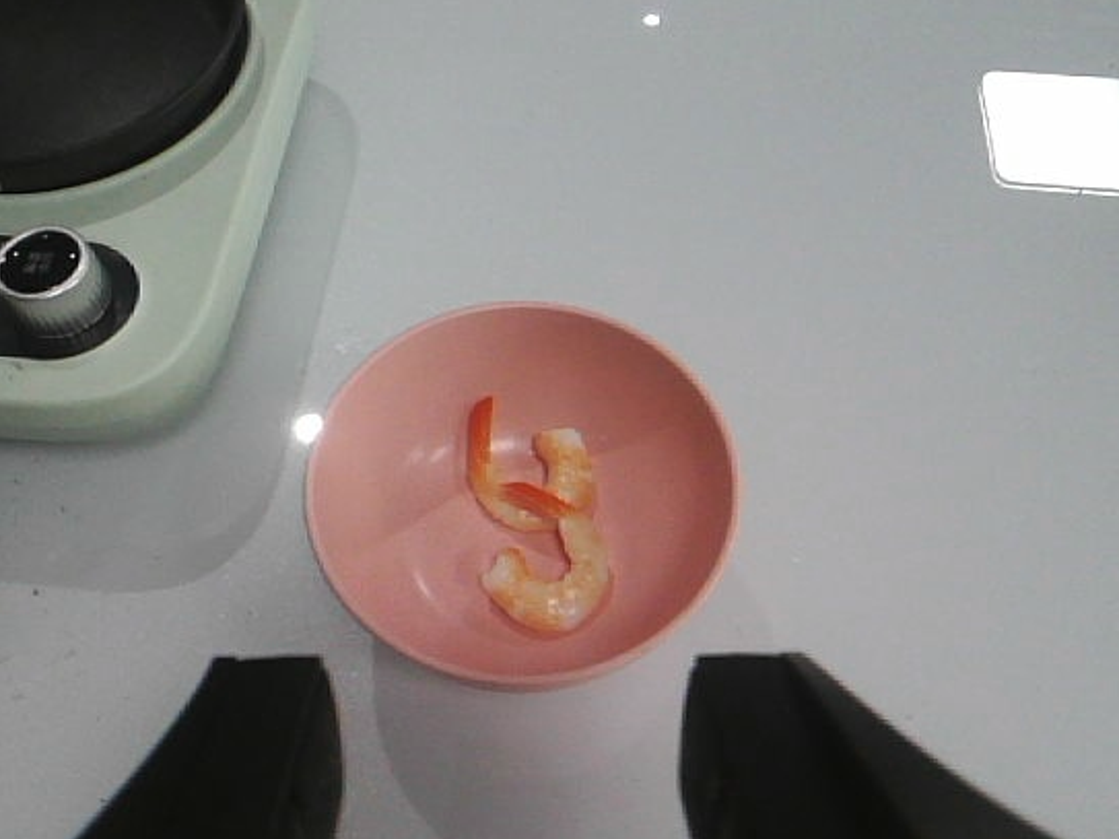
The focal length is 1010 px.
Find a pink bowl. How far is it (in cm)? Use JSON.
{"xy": [402, 539], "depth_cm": 35.4}
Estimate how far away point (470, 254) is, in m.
0.441
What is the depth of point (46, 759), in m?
0.334
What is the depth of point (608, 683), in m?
0.342
